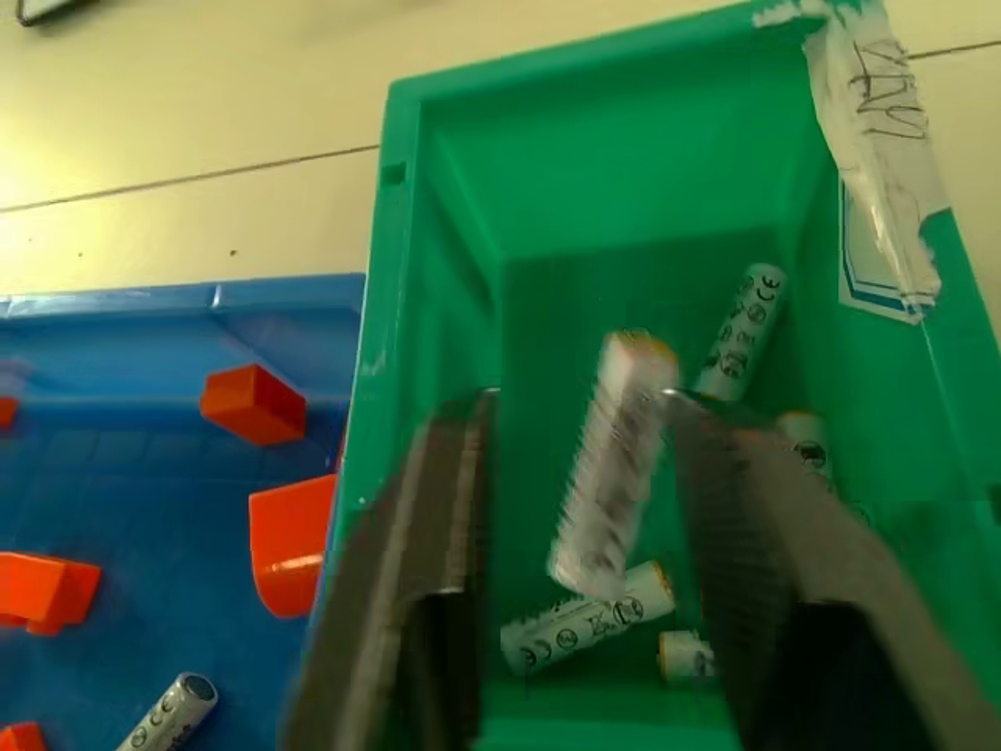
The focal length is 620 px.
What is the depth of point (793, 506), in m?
0.063
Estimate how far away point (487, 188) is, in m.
0.194
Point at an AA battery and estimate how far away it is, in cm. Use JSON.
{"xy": [637, 368], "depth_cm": 11.1}
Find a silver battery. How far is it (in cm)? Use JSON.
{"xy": [742, 337], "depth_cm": 18.1}
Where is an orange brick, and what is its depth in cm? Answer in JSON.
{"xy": [244, 399], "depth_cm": 20.5}
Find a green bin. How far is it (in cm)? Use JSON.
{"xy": [526, 258], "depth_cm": 21.9}
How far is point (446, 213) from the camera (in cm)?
17.7
